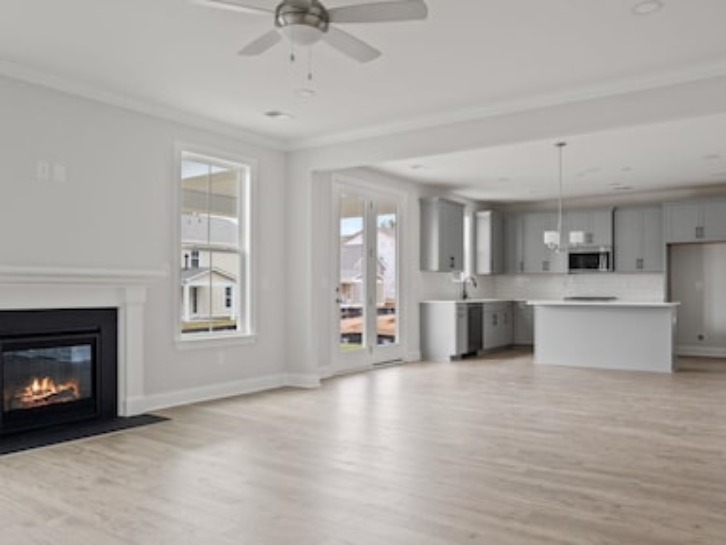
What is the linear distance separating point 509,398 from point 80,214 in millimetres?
4193

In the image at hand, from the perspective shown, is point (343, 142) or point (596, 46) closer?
point (596, 46)

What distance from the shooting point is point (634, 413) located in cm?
523

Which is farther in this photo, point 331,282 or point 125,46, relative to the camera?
point 331,282

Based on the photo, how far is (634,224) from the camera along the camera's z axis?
1007 centimetres

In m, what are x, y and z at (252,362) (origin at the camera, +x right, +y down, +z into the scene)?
(-1.16, 0.95, 6.51)

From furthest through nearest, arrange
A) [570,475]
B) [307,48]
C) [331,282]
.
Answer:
[331,282]
[307,48]
[570,475]

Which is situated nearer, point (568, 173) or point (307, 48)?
point (307, 48)

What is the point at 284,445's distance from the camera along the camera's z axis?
13.9 ft

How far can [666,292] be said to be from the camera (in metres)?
9.94

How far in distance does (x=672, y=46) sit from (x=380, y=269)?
5.22 m

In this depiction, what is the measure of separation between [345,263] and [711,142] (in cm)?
452

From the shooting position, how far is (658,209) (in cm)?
984

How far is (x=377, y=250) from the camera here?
8668mm

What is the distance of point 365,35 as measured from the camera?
13.0 ft

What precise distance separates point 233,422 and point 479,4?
11.6 ft

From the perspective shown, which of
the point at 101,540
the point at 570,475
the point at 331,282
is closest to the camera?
the point at 101,540

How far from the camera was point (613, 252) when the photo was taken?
10230 mm

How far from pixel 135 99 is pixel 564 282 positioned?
26.9 ft

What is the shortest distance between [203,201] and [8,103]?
1.93 m

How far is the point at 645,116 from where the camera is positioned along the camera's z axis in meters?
4.67

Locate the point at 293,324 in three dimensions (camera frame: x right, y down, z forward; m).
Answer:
(-0.76, 0.58, 6.88)

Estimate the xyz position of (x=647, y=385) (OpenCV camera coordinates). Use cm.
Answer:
(318, 126, 676)
